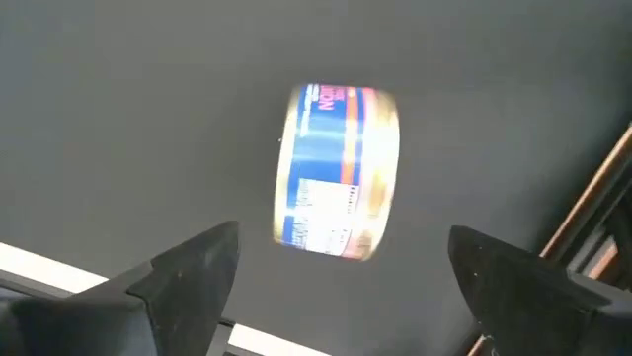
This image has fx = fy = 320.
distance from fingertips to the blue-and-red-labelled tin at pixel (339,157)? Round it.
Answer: Around 0.03 meters to the blue-and-red-labelled tin at pixel (339,157).
